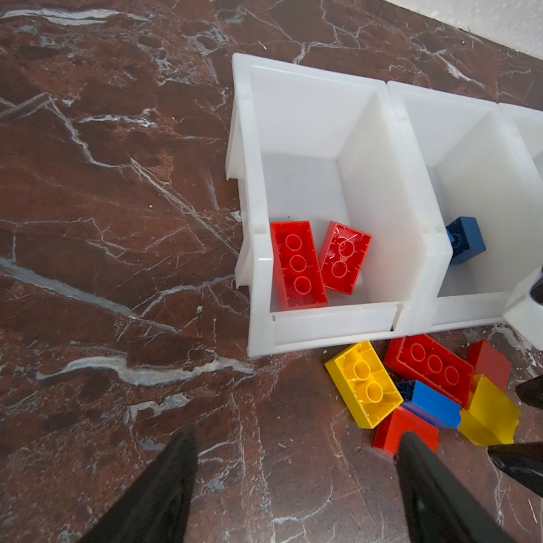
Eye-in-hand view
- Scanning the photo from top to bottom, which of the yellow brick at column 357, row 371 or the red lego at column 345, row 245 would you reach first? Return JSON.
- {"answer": "the red lego"}
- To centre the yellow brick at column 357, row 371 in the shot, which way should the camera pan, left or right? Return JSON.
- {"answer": "right"}
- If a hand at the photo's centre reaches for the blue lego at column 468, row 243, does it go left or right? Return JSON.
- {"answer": "right"}
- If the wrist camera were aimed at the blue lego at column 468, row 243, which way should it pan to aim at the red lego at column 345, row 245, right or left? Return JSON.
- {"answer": "left"}
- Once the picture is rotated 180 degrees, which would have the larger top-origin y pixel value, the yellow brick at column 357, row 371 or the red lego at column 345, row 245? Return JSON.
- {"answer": "the red lego"}
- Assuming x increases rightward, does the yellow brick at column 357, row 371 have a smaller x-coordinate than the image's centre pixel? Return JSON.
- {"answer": "no"}
